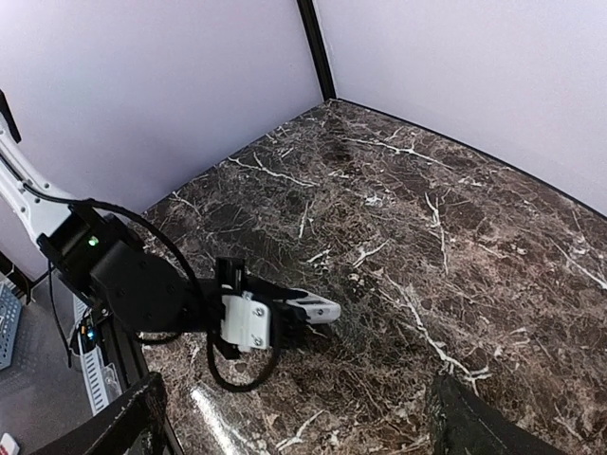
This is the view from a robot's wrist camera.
Along the camera's viewing axis, the spot at pixel (542, 237) is 40 cm out.
The spot at pixel (145, 118) sits 67 cm from the camera.
In this photo, of the spot at pixel (504, 125) and the spot at pixel (120, 147), the one closer to the camera is the spot at pixel (504, 125).
Depth-wise, of the spot at pixel (276, 228) and the spot at pixel (317, 351), the nearer is the spot at pixel (317, 351).
From where the picture was taken, the spot at pixel (233, 294) is about 30 cm away.
